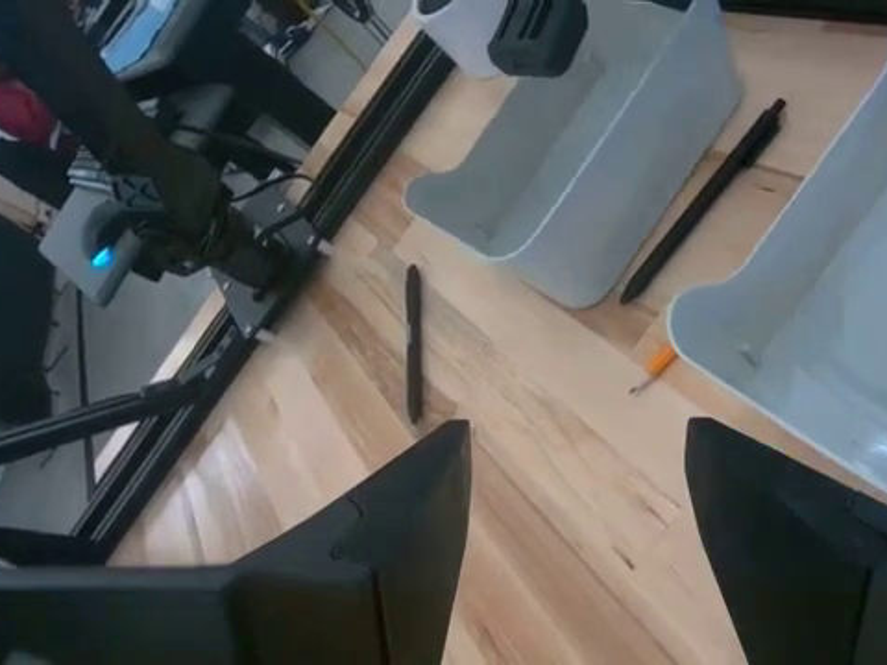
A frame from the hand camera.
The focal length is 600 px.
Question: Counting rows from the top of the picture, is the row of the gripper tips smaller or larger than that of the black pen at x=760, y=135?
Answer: Larger

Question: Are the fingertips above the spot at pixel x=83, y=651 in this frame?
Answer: Yes

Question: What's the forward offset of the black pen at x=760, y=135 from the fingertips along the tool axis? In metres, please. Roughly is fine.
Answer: 0.26 metres

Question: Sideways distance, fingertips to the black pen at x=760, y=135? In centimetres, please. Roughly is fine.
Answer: Right: 12 centimetres

